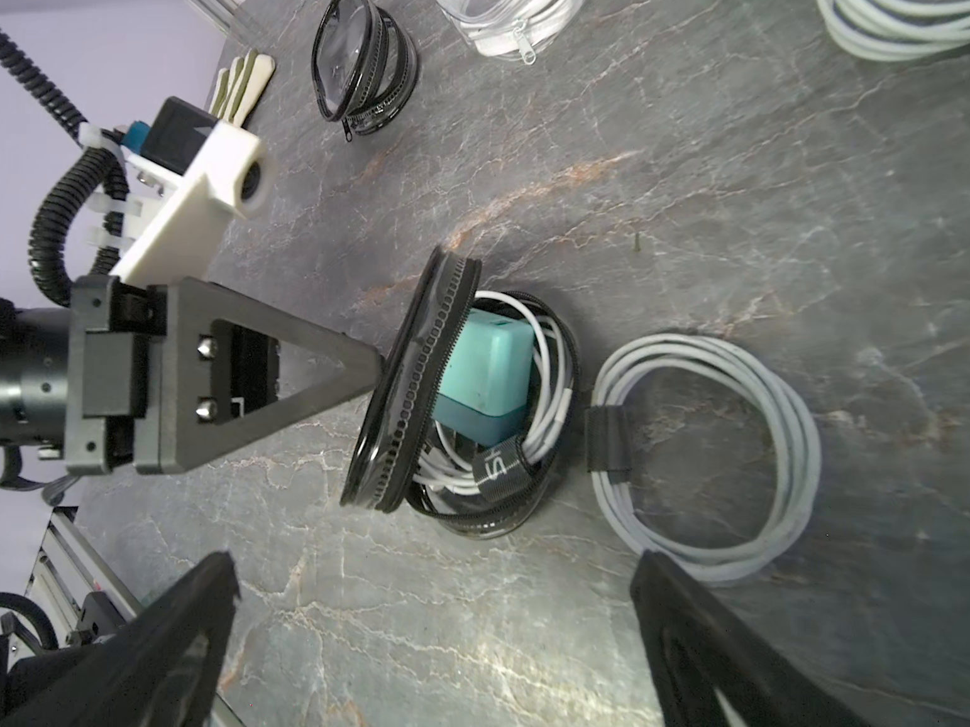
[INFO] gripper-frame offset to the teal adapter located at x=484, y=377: right by 0.02 m, up by 0.00 m, forward by 0.08 m
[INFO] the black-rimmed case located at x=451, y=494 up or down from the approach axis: down
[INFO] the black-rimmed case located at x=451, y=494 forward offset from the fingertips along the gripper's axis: 0.08 m
